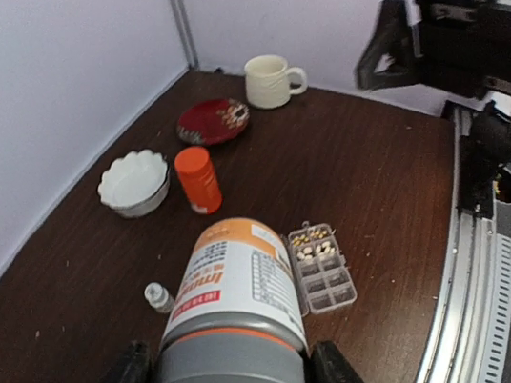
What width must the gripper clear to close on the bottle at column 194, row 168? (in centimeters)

Around 5.2 cm.

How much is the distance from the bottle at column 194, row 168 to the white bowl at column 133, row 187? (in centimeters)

Around 19.2 cm.

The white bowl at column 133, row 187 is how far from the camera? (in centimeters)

Around 59.4 cm.

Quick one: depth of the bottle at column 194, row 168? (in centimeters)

Around 45.5 cm.

